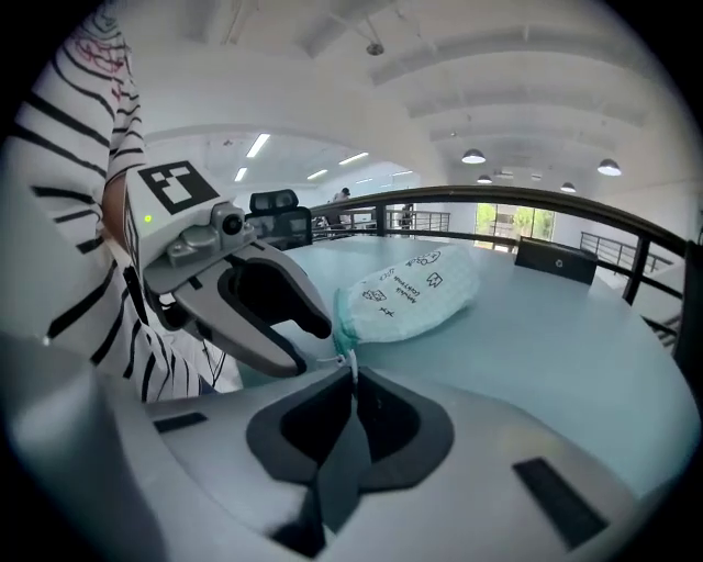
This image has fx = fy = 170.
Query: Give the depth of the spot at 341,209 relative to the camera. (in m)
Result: 1.22 m
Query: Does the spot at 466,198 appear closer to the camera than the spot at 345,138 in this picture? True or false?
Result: true
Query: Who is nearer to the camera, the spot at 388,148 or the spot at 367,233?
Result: the spot at 367,233
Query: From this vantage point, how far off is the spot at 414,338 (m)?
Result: 0.18 m
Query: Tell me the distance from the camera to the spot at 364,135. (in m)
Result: 3.25 m
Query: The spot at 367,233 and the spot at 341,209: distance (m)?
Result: 0.29 m
